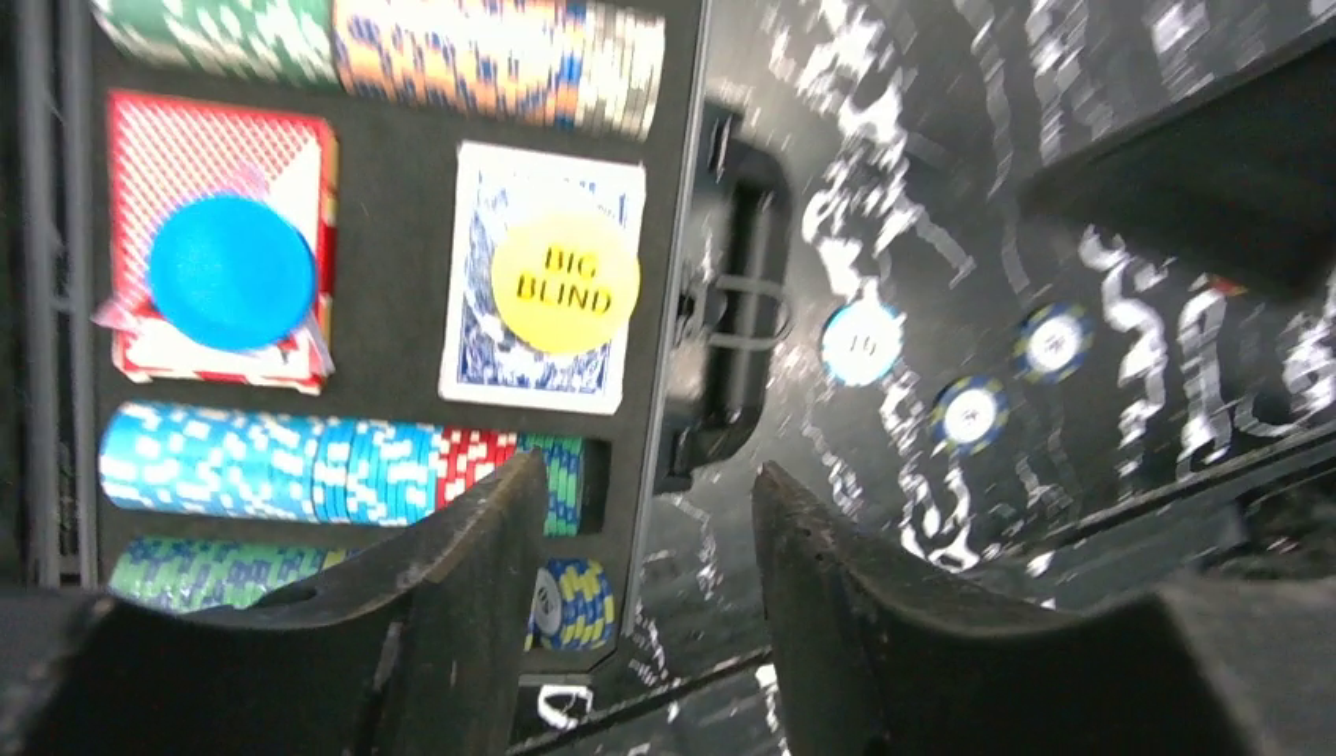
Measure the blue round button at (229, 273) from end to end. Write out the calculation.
Real span ≈ 4.9 cm
Endpoints: (148, 273), (315, 273)
Span in the image = 315 - 148 = 167 px
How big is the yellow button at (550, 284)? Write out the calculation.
Real span ≈ 4.9 cm
Endpoints: (494, 289), (638, 277)
Span in the image = √((638 - 494)² + (289 - 277)²) = 144 px
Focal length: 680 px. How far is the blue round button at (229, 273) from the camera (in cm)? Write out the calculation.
Distance = focal length · real span / span in the image = 680 · 4.9 / 167 = 20.0 cm
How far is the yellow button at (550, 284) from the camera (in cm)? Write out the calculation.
Distance = focal length · real span / span in the image = 680 · 4.9 / 144 = 23.1 cm
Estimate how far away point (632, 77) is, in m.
0.229
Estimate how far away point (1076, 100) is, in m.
0.329
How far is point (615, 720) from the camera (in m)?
0.355
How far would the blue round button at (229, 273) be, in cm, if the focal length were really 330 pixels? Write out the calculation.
Distance = focal length · real span / span in the image = 330 · 4.9 / 167 = 9.7 cm
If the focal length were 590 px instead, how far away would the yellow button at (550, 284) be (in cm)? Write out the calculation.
Distance = focal length · real span / span in the image = 590 · 4.9 / 144 = 20.1 cm
